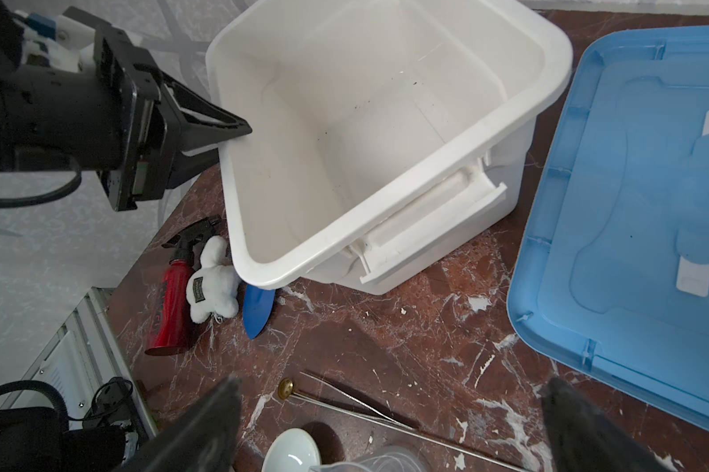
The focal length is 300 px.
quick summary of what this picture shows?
A black gripper is at the rim of an open white plastic bin on a reddish-brown marbled surface, with a blue lid, a red spray bottle, a white plush toy, thin metal utensils and a small white dish around it.

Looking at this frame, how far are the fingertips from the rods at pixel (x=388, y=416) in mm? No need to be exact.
229 mm

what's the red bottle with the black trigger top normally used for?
It's normally used for spraying liquid, such as water or cleaner.

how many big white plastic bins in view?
There is one big white plastic bin.

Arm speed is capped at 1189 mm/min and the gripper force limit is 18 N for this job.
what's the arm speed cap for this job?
The arm speed cap is 1189 mm/min.

